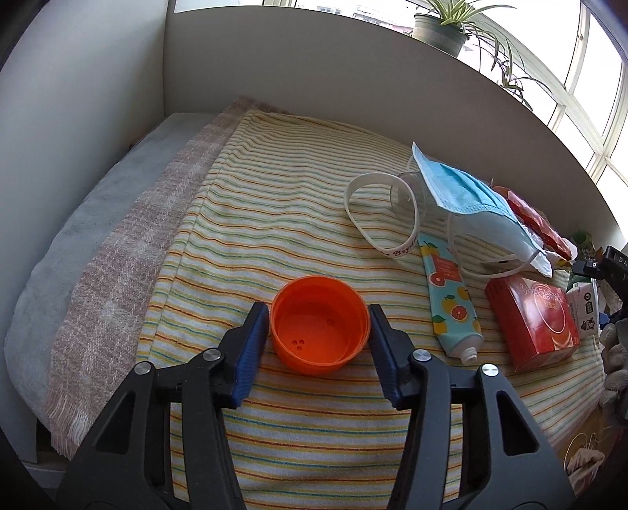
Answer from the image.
Tell me: point <313, 175> or point <218, 348>, which is nearer the camera?

point <218, 348>

Give the depth of point <512, 321> relative to the camera. (in mm) Number only.

118

Okay, point <273, 419> versus point <307, 208>: which one's closer to the camera?

point <273, 419>

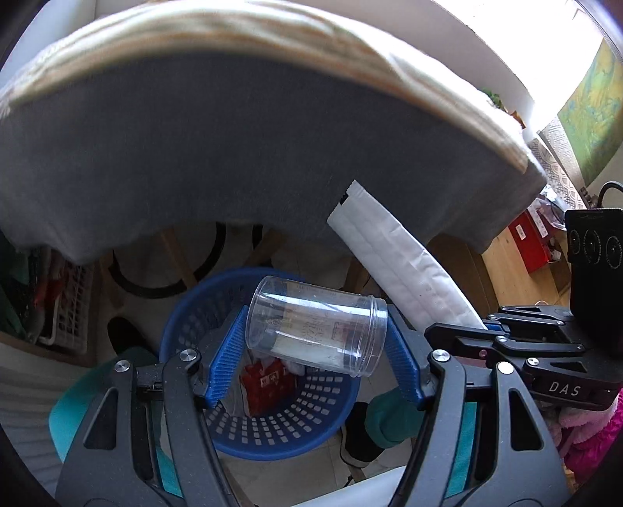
Tell me: point <196, 190> or point <328, 344>, which is nearer the camera?

point <328, 344>

Give the depth of point <422, 439> relative to the camera. (in mm) Number only.

42

Okay, point <107, 267> versus point <272, 89>: which one's closer to the camera?

point <272, 89>

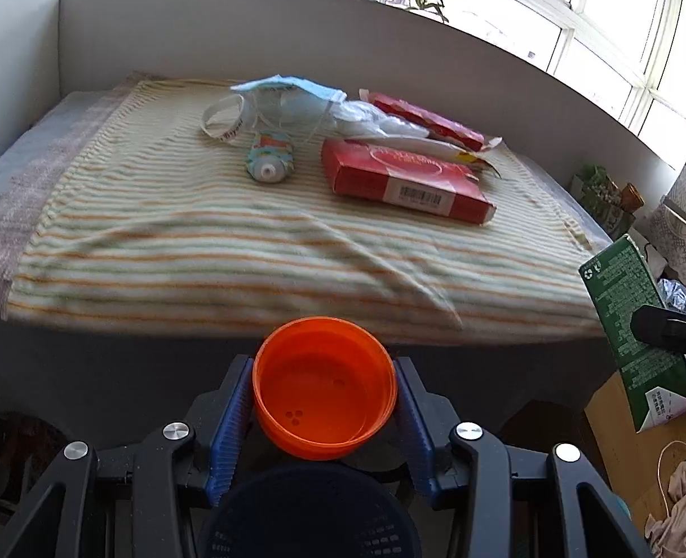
Tell me: point <43, 271> or point <576, 434>, which is nearer the camera?

point <43, 271>

Give the depth of point <355, 487> relative to the camera. (in mm) Number only.

374

Okay, point <492, 155> versus point <413, 461>: which one's closer to the camera?

point <413, 461>

